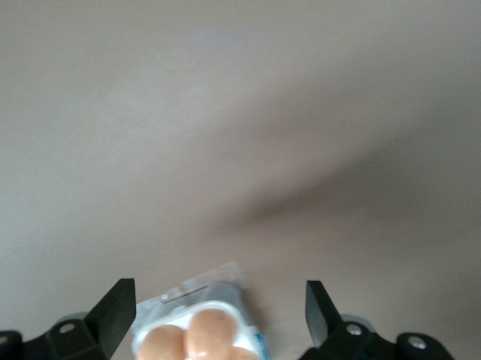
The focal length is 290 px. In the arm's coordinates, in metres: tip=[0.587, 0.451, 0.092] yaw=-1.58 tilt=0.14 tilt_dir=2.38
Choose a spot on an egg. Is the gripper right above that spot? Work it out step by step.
Egg: pixel (211, 333)
Going straight down, the gripper lands at: (239, 225)
Offset right in the image ≈ -0.021 m
Offset up in the image ≈ -0.084 m
Image right, in the arm's axes = (cos(yaw), sin(yaw)) = (cos(-1.58), sin(-1.58)) = (-0.009, -1.000)
Image up, in the arm's axes = (-sin(yaw), cos(yaw)) = (1.000, -0.009)
Move = offset right * image right + offset up * image up = -0.021 * (-0.009, -1.000) + (-0.084) * (1.000, -0.009) = (-0.084, 0.022) m
Target = tip + move = (0.587, 0.451) + (-0.084, 0.022) = (0.503, 0.473) m
Distance to move = sqrt((-0.084)^2 + 0.022^2) = 0.087 m
Lined up (within 0.02 m)? 0.087 >= 0.02, so no
